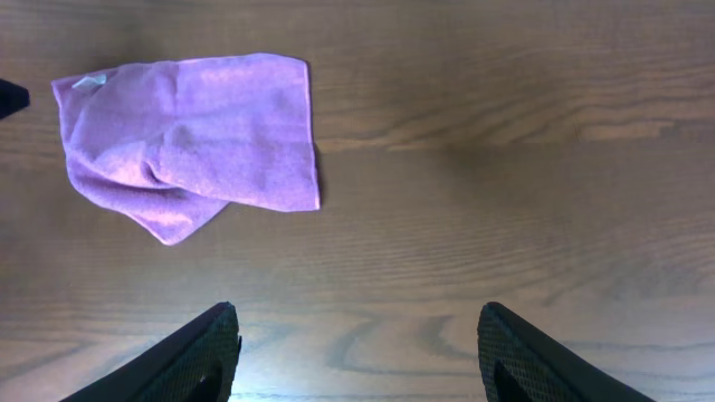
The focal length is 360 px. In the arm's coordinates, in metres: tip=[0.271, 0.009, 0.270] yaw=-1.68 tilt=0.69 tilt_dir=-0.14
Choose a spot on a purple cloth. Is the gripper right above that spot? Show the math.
Purple cloth: at (187, 141)
Spot straight below the gripper: (346, 305)
Offset right in the picture: about -0.159 m
Offset up in the picture: about 0.154 m
Picture right, in the arm's axes = (cos(yaw), sin(yaw)) = (cos(-1.68), sin(-1.68)) = (-0.109, -0.994)
Picture up, in the arm's axes = (-sin(yaw), cos(yaw)) = (0.994, -0.109)
Move = offset right * picture right + offset up * picture up = -0.159 * (-0.109, -0.994) + 0.154 * (0.994, -0.109) = (0.170, 0.141) m
Goal = tip + move = (0.271, 0.009) + (0.170, 0.141) = (0.441, 0.150) m
Distance to move = sqrt(0.170^2 + 0.141^2) = 0.221 m
Lined up (within 0.02 m)? 0.221 >= 0.02, so no
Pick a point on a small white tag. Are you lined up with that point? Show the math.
Small white tag: at (95, 82)
Spot straight below the gripper: (346, 305)
Offset right in the picture: about -0.281 m
Offset up in the picture: about 0.234 m
Picture right, in the arm's axes = (cos(yaw), sin(yaw)) = (cos(-1.68), sin(-1.68)) = (-0.109, -0.994)
Picture up, in the arm's axes = (-sin(yaw), cos(yaw)) = (0.994, -0.109)
Move = offset right * picture right + offset up * picture up = -0.281 * (-0.109, -0.994) + 0.234 * (0.994, -0.109) = (0.263, 0.254) m
Goal = tip + move = (0.271, 0.009) + (0.263, 0.254) = (0.534, 0.263) m
Distance to move = sqrt(0.263^2 + 0.254^2) = 0.366 m
Lined up (within 0.02 m)? 0.366 >= 0.02, so no
